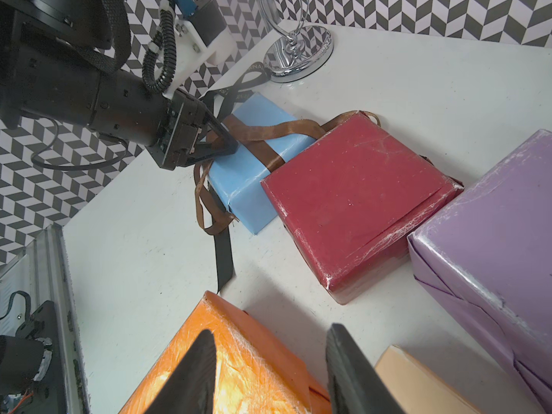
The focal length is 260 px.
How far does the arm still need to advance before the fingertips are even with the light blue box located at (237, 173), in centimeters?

22.7 centimeters

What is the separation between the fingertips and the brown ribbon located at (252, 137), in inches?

10.5 inches

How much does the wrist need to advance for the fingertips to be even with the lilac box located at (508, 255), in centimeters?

7.3 centimeters

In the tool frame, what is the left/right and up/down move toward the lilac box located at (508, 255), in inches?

6.4 inches right, 0.8 inches down

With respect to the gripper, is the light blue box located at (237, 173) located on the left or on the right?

left

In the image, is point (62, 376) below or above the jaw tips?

below

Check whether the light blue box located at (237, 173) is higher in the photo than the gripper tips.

yes

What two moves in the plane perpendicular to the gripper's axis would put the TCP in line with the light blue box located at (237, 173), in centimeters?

2.2 centimeters left, 3.3 centimeters down

